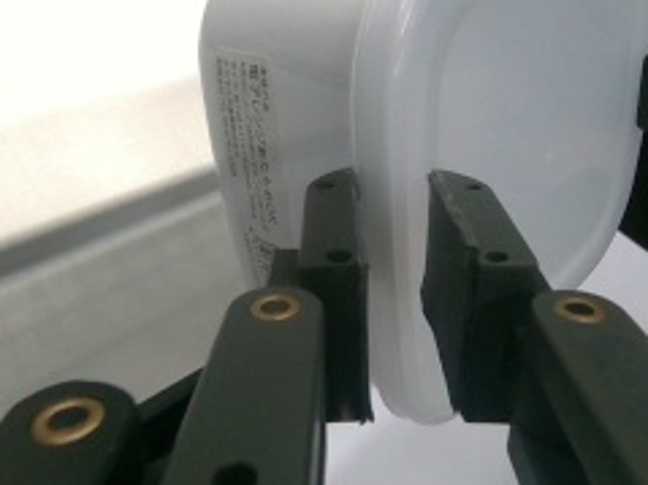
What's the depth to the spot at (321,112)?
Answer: 5.5 in
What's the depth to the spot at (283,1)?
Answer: 5.8 in
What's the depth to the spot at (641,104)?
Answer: 7.1 in
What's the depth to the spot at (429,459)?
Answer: 14.5 in
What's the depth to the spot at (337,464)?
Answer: 13.9 in
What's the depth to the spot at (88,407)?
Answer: 2.5 in
